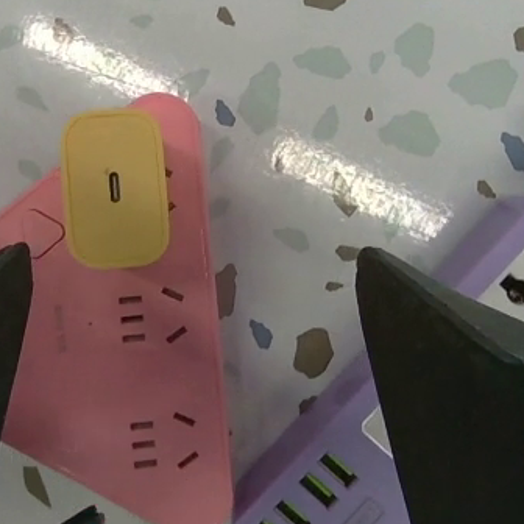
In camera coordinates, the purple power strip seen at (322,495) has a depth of 0.199 metres.
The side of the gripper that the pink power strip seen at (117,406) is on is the left.
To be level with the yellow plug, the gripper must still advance 0.024 metres.
